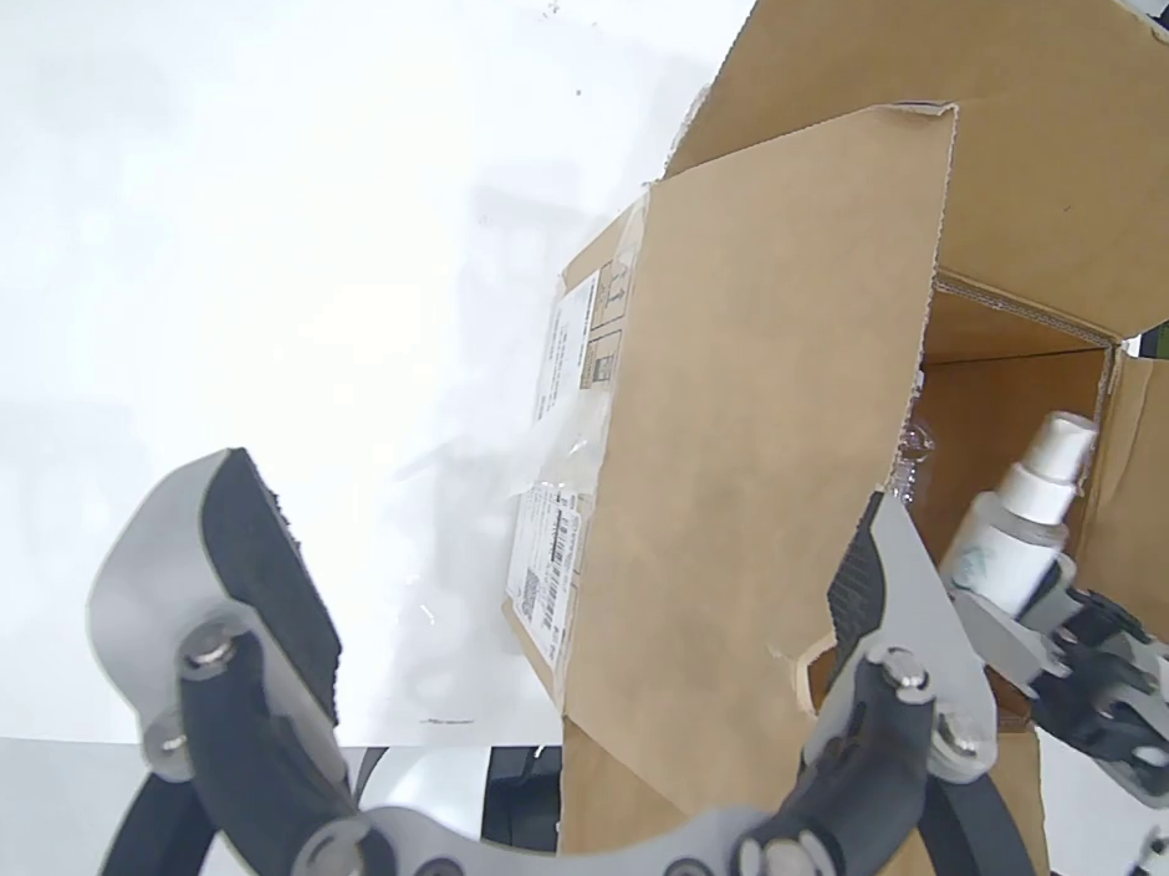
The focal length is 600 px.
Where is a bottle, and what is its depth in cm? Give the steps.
Location: (1009, 538)
Opposite edges: (980, 595), (1074, 415)
Apparent size = √((1074 - 980)² + (595 - 415)²) = 203 px
True size ≈ 9.8 cm
Depth = focal length · true size / apparent size = 600 · 9.8 / 203 = 29.0 cm
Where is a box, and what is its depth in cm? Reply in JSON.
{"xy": [948, 155], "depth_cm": 14.1}
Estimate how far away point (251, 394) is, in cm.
35.8
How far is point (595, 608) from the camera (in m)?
0.24
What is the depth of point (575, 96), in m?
0.40
